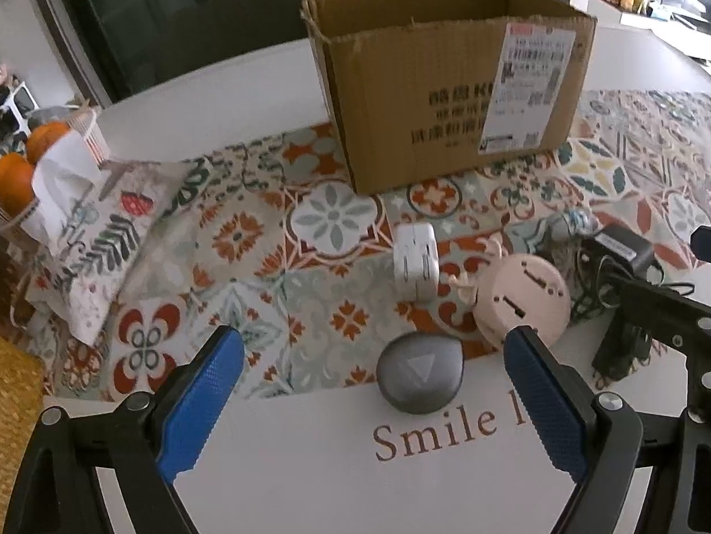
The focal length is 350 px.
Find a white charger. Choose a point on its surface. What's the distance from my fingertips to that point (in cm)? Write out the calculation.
Where the fingertips would meet: pixel (372, 325), depth ≈ 13.1 cm
White charger: pixel (414, 259), depth ≈ 22.8 cm
Ahead = object depth − fingertip depth = 22.8 − 13.1 = 9.7 cm
Right of the fingertips ≈ 2.7 cm
Down from the fingertips ≈ -1.8 cm
Distance = √(ahead² + right² + down²) = √(9.7² + 2.7² + (-1.8)²) = 10.2 cm
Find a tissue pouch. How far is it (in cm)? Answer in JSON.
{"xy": [92, 239], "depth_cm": 25.7}
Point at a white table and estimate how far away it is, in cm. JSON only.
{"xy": [354, 502], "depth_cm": 17.8}
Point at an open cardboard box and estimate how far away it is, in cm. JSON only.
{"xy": [452, 84], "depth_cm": 24.4}
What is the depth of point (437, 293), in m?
0.25
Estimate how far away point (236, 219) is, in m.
0.33
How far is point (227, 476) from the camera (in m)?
0.19
